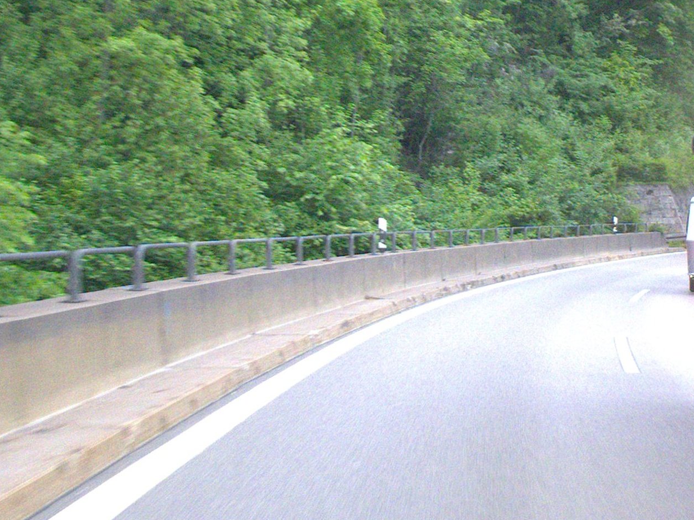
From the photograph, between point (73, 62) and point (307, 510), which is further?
point (73, 62)

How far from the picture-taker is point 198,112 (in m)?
52.7

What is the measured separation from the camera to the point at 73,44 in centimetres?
5316

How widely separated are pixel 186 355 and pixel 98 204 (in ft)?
110

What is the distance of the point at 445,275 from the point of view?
40.0m

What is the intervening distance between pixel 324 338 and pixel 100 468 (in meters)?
11.1

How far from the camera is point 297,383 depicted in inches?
693

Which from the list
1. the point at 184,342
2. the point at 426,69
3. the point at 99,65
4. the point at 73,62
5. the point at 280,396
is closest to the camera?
the point at 280,396

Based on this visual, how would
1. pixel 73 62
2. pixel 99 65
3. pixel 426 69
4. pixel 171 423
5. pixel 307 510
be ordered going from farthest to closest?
pixel 426 69, pixel 99 65, pixel 73 62, pixel 171 423, pixel 307 510

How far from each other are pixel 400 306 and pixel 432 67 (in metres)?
50.7

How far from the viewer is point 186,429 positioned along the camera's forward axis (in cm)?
1360

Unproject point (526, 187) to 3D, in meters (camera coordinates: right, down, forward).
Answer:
(6.63, -2.68, 69.93)

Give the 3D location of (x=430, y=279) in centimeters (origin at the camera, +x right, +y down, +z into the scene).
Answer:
(167, 39, 3813)

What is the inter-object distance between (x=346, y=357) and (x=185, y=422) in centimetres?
724

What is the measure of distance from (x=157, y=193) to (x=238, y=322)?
99.8ft

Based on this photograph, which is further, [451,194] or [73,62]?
[451,194]

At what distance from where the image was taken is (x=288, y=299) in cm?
2364

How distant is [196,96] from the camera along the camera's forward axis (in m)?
53.0

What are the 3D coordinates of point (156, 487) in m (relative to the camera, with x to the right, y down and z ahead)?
(-1.08, 1.28, 10.78)

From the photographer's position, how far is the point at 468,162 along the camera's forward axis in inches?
3126

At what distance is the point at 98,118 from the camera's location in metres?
52.1

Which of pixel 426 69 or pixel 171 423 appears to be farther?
pixel 426 69

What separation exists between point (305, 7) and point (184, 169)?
1942 centimetres
